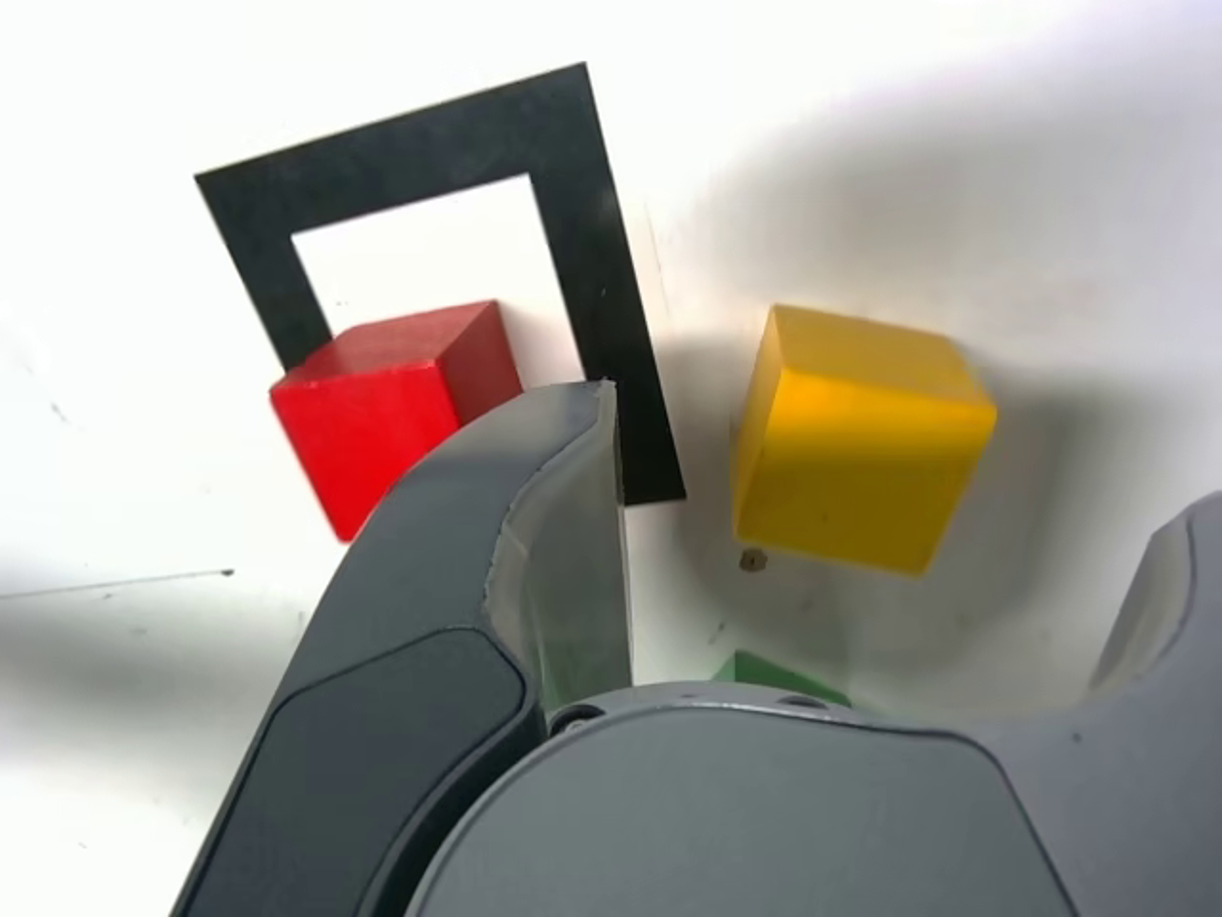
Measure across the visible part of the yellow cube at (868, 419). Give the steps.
Physical size ≈ 5.3 cm
Endpoints: (840, 562), (887, 326)
Size in the image = √((887 - 840)² + (562 - 326)²) = 241 px
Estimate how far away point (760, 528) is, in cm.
15.3
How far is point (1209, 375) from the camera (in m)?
0.165
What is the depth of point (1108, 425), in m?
0.174
